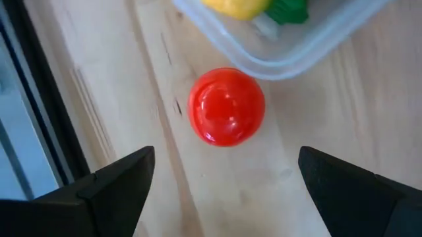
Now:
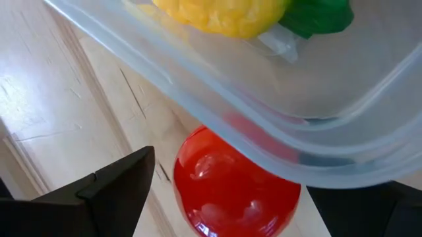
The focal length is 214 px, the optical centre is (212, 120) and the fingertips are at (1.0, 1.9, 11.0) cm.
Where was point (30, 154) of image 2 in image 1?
[86, 81]
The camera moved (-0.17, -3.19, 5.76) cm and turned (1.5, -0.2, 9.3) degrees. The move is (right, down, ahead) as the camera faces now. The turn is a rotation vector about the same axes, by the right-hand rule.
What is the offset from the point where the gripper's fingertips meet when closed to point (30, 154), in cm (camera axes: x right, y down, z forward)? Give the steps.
Match in image 1: (86, 81)
Lens distortion: small
Without the rotation = (86, 81) rotated by (-1.5, 0.2, -9.3) degrees = (83, 107)
Shift in x = 83 - 30 = 53 px
Pixels from centre = 83 - 212 = -129 px
Depth = (focal length · move right - pixels from centre · move ahead) / shift = (214 · (-0.17) - (-129) · 5.76) / 53 = (-36.38 - (-743.04)) / 53 = 706.66 / 53 = 13.3 cm
Right of the camera ≈ -11.5 cm
Down from the camera ≈ 2.1 cm
Offset = (right, down, depth) - fingertips = (-11.5, 2.1, 13.3) - (1.0, 1.9, 11.0) = (-12.5, 0.2, 2.3) cm
Between the fingers? no
